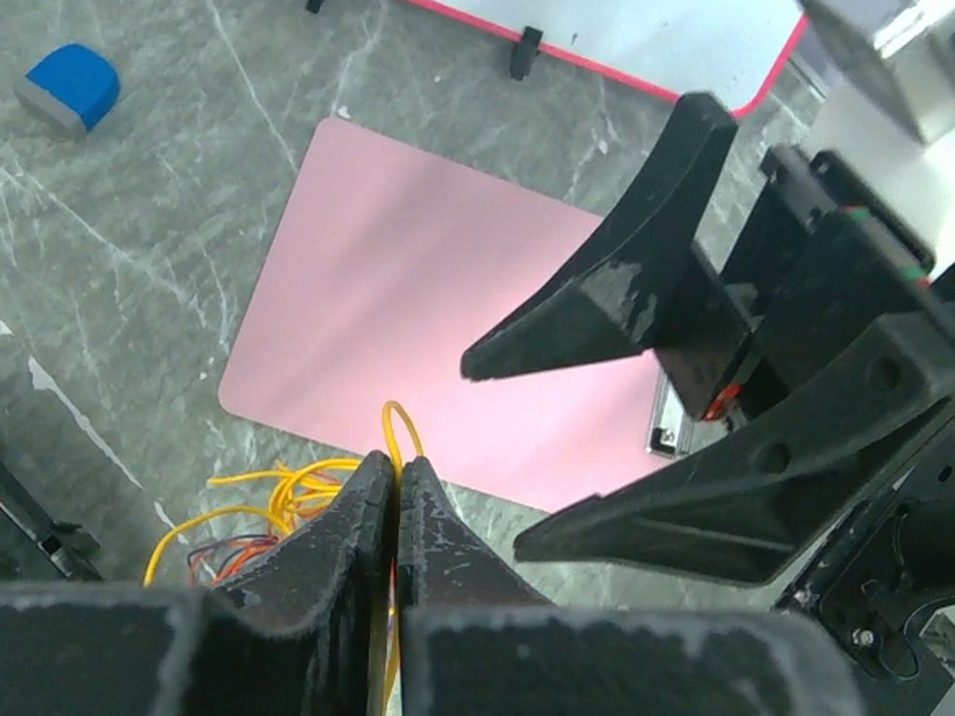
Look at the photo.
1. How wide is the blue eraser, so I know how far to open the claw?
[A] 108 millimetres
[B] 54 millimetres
B
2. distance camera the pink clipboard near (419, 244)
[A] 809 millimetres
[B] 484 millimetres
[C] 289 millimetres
B
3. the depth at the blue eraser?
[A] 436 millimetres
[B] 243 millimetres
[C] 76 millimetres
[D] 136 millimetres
A
